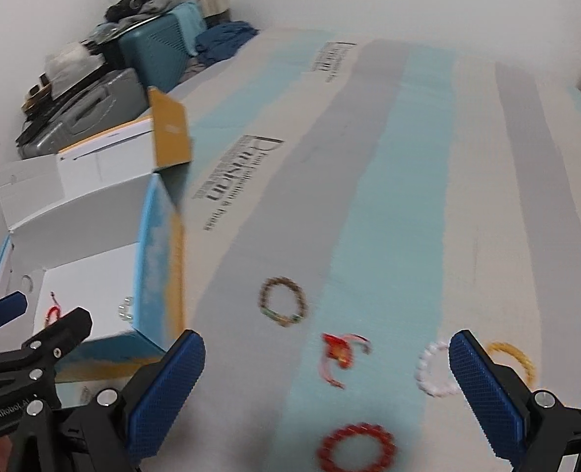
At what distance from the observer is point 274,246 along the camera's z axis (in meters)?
0.43

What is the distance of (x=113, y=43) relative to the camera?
0.77m

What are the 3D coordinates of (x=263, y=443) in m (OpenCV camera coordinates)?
(-0.036, 0.218, 0.268)

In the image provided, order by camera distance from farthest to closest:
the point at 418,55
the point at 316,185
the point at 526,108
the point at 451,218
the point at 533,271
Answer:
1. the point at 418,55
2. the point at 526,108
3. the point at 316,185
4. the point at 451,218
5. the point at 533,271

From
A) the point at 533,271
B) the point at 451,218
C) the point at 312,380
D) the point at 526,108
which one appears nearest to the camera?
the point at 312,380

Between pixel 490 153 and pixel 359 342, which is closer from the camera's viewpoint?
pixel 359 342

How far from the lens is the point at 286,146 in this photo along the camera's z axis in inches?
23.25

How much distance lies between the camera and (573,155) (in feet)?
1.61

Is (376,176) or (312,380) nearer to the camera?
(312,380)

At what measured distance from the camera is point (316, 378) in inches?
12.04

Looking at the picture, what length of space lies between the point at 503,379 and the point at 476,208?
44.8 cm

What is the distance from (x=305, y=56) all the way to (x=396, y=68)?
302mm

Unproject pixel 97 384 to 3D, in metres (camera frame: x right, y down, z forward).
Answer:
(-0.276, 0.197, 0.323)

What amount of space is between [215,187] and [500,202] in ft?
1.67

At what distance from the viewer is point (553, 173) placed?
46.4cm

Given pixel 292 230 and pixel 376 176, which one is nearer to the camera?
pixel 292 230

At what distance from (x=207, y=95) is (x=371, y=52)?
538mm

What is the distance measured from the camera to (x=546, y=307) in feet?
0.97

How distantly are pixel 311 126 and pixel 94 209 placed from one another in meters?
0.46

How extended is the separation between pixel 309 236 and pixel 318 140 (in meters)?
0.26

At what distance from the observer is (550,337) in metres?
0.27

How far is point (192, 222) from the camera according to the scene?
0.48 m

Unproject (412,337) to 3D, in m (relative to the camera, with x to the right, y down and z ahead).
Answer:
(0.139, 0.117, 0.316)
